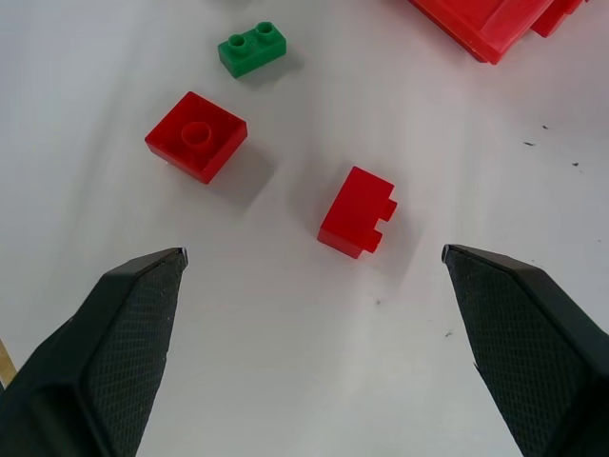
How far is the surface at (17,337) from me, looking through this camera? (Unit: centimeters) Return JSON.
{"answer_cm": 16.4}
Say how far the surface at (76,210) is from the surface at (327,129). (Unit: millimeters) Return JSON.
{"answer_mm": 134}
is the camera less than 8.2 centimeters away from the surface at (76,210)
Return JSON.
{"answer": false}
